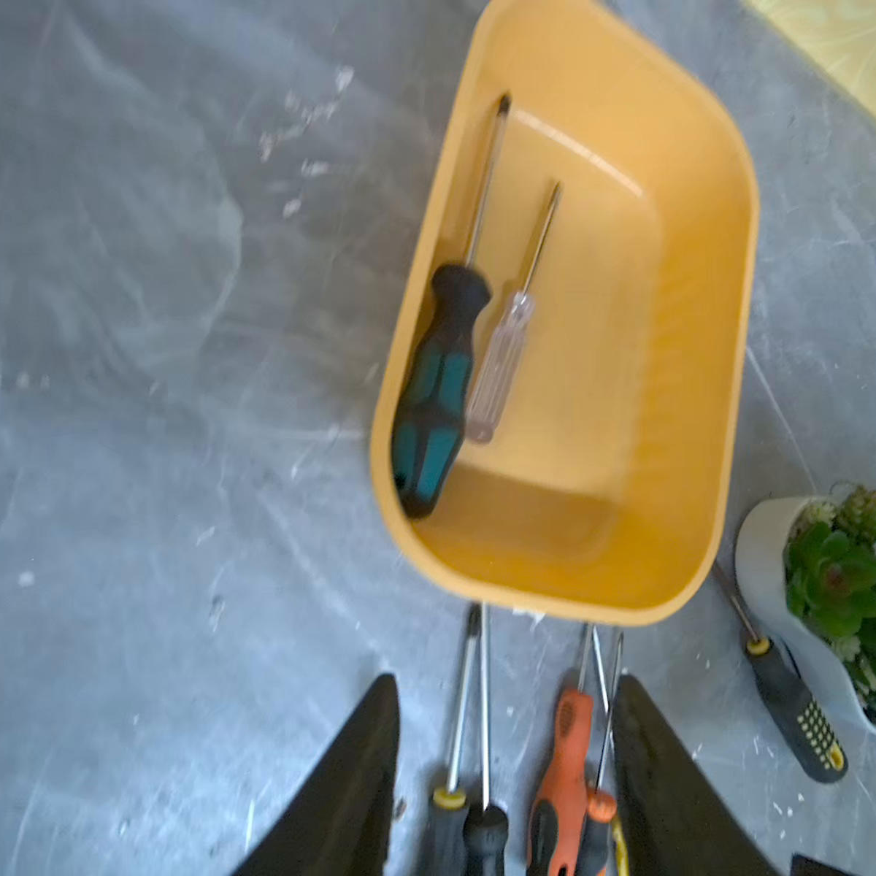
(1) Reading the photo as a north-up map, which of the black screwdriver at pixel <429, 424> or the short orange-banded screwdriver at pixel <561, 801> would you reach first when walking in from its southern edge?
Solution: The short orange-banded screwdriver.
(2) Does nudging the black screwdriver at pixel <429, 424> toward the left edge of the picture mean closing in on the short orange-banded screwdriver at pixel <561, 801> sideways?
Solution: No.
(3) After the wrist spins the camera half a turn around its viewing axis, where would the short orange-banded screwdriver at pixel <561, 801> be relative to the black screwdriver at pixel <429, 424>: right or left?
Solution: Left.
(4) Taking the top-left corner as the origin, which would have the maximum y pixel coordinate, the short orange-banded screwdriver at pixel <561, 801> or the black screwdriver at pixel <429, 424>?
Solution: The short orange-banded screwdriver.
